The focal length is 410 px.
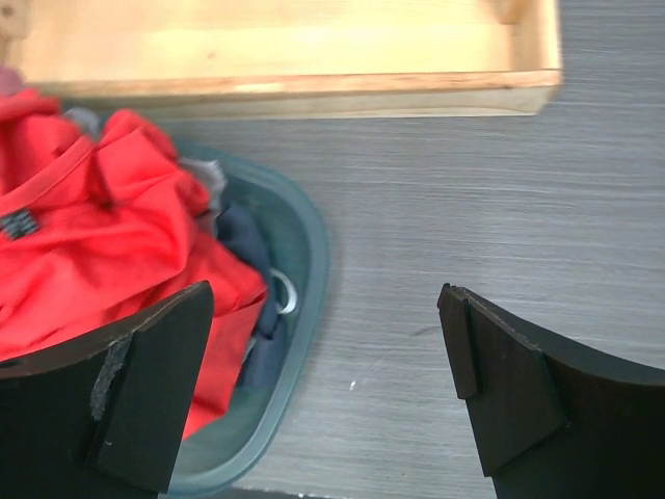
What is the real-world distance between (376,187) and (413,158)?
4.5 cm

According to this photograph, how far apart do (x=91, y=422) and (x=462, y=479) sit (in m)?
0.349

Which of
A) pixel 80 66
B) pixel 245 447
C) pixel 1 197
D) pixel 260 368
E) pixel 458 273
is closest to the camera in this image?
pixel 1 197

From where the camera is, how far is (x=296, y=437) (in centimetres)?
35.6

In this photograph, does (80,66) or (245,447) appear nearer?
(245,447)

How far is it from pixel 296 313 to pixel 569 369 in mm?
293

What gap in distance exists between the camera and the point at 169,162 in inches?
11.21

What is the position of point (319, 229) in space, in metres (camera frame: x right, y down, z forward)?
(-0.011, -0.015, 0.311)

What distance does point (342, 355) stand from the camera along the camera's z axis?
1.199 ft

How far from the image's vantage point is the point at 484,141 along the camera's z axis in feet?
1.278

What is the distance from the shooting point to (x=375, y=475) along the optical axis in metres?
0.348

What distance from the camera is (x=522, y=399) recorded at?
9.1cm

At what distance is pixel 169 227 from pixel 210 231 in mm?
55

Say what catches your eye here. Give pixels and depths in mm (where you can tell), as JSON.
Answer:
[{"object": "dark blue garment", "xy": [245, 239], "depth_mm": 335}, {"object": "metal ring", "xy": [283, 292]}]

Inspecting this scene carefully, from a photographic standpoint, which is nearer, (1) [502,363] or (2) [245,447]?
(1) [502,363]

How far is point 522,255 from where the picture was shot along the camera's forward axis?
0.370 metres

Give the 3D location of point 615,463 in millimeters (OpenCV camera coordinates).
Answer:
(44, 34, 63)

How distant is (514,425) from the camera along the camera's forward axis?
0.309 ft
